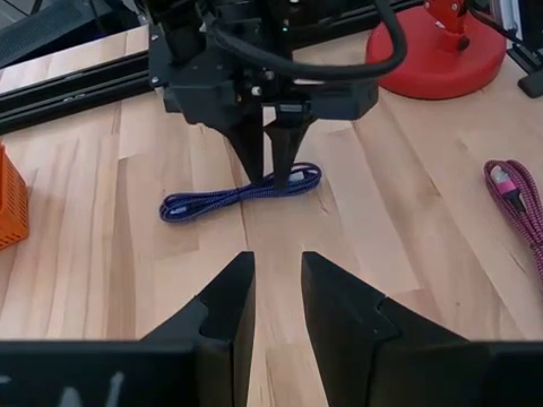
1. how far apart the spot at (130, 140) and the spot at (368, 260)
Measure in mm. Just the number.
325
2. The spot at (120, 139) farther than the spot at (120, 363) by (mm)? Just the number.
430
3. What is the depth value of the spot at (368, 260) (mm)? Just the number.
323
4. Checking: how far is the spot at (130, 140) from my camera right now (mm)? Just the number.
460
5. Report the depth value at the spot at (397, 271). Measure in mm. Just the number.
314
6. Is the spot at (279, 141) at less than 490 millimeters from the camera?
yes
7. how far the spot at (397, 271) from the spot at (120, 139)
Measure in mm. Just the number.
366
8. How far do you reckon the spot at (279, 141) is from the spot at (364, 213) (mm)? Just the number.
110
